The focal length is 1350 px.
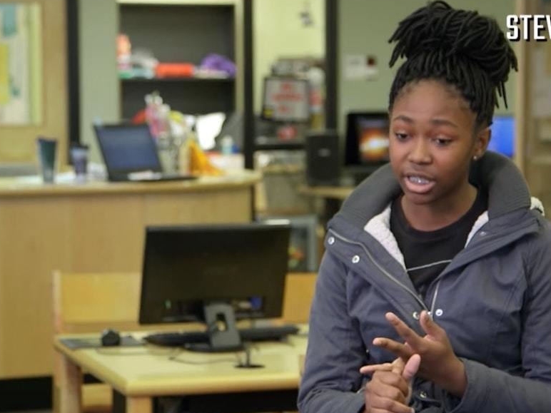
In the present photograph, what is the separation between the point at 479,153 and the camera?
1992 millimetres

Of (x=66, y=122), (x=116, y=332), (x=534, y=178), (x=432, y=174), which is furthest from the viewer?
(x=66, y=122)

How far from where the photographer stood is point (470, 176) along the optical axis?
2.09 metres

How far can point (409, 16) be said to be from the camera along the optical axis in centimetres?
202

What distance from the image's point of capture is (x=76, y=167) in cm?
682

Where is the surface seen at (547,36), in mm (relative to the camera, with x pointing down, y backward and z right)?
(-723, -5682, 1153)

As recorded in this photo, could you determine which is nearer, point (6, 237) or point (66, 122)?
point (6, 237)

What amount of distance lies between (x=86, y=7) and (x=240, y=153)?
4.80ft

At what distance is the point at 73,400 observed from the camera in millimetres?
4181

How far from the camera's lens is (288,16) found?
9.68 m

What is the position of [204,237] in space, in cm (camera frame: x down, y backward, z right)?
(9, -397, -21)

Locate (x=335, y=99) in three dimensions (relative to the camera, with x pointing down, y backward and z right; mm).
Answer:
(-770, -9677, 428)

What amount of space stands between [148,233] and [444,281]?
2.03 meters

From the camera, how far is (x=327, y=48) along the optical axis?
9656 mm

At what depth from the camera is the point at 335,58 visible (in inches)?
380

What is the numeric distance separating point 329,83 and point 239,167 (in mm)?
950

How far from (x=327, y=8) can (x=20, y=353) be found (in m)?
4.14

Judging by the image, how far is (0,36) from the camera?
9.12m

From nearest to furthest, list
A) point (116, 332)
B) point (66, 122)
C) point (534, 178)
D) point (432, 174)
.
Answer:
point (432, 174)
point (116, 332)
point (534, 178)
point (66, 122)

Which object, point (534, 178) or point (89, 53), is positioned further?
point (89, 53)

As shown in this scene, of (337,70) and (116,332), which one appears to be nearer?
(116,332)

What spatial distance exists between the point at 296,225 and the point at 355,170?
568mm

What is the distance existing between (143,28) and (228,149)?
2.06 meters
